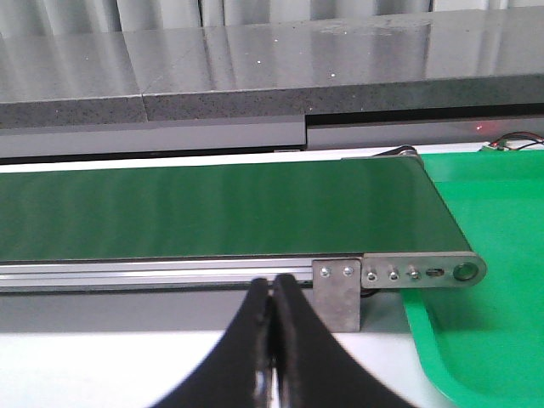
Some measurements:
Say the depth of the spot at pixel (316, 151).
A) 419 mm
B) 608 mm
B

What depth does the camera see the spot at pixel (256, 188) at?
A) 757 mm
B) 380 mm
B

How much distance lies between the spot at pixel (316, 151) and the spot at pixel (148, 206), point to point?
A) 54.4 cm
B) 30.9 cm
B

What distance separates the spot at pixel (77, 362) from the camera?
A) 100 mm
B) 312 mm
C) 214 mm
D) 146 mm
B

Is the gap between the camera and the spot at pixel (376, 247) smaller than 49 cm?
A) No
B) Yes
B

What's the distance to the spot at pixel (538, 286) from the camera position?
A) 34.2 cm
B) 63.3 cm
A

